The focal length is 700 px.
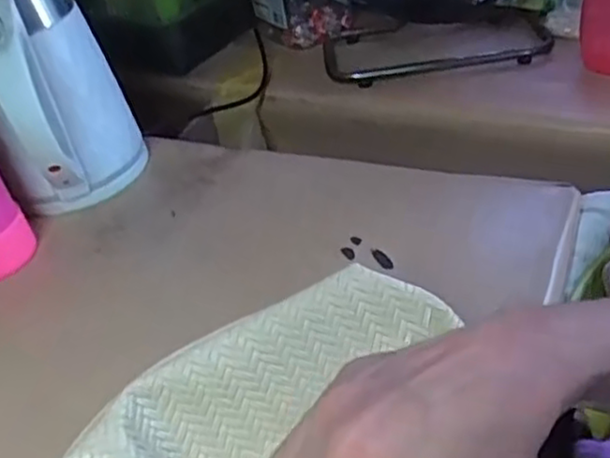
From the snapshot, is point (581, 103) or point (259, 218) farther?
point (581, 103)

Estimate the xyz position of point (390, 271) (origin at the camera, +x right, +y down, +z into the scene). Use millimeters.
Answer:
(71, 34, 569)

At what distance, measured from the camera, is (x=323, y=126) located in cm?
89.0

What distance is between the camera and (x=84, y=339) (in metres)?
0.606

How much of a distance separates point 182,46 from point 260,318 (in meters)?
0.618

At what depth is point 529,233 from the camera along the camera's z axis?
1.972 feet

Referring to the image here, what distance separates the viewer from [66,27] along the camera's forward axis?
671 mm

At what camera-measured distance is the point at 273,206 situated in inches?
25.59

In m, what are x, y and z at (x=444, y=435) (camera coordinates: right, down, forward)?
(0.047, 0.070, 0.235)

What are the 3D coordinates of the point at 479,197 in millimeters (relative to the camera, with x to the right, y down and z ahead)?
(162, -30, 631)

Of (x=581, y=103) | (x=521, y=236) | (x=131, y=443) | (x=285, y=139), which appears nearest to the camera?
(x=131, y=443)

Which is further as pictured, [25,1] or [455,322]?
[25,1]

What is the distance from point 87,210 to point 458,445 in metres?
0.558

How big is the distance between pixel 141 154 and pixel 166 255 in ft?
0.535

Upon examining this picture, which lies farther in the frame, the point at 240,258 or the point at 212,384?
the point at 240,258

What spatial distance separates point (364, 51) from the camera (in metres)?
0.979

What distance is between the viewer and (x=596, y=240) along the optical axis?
2.031ft

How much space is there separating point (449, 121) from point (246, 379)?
50.9 centimetres

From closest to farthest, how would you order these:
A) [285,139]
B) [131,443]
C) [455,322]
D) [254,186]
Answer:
1. [131,443]
2. [455,322]
3. [254,186]
4. [285,139]

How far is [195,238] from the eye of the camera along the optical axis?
64.7 centimetres

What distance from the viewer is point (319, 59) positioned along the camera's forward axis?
899 mm

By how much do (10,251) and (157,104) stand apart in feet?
1.332

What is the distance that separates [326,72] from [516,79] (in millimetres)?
237
